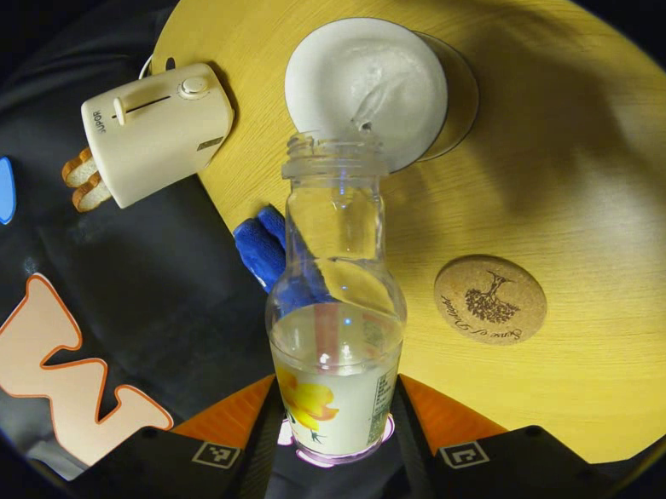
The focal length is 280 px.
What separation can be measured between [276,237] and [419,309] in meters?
0.170

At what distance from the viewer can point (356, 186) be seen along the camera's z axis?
0.086 meters

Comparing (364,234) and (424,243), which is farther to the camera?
(424,243)

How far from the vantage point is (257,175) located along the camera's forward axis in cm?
30.7

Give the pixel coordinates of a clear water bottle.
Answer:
[338,296]

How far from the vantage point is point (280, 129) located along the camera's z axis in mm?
237

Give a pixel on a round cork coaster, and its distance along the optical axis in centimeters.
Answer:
[491,300], 18.2 centimeters

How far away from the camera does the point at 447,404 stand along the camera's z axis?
0.294ft

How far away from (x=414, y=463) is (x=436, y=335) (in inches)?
8.08

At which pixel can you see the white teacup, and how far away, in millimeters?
[367,83], 126 millimeters

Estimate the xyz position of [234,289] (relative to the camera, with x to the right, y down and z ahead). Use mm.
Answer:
(-179, 81, 465)

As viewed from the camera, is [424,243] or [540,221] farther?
[424,243]

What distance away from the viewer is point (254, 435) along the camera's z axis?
72 millimetres

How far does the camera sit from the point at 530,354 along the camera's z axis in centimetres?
17.8

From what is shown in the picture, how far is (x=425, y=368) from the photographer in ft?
0.973

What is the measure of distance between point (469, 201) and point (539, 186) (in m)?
0.048

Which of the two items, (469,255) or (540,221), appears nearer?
(540,221)

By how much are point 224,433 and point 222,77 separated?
35.6 centimetres

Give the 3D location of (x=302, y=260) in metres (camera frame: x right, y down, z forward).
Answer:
(-0.010, 0.004, 0.092)

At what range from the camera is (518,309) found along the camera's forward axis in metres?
0.168
